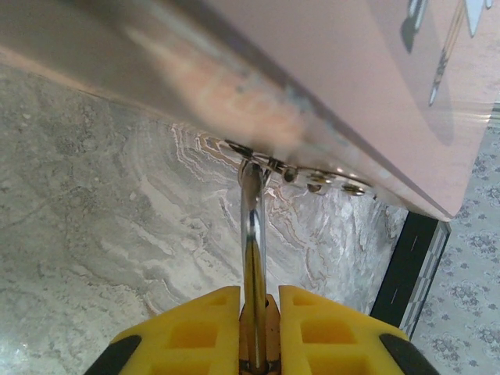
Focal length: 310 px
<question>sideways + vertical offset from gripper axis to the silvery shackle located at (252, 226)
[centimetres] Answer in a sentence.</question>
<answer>To point right at the silvery shackle located at (252, 226), I need to shift 0.1 centimetres left and 3.3 centimetres up.</answer>
